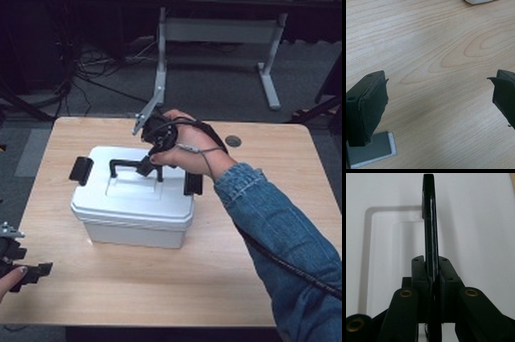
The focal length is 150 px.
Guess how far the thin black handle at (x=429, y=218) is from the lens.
roughly 9.6 cm

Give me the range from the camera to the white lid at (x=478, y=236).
roughly 18.9 cm

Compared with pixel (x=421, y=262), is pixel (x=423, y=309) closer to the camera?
yes

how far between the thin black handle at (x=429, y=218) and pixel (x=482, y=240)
roughly 11.1 cm

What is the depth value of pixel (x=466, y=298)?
roughly 7.0 cm

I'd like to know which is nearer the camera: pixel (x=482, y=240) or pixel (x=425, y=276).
pixel (x=425, y=276)

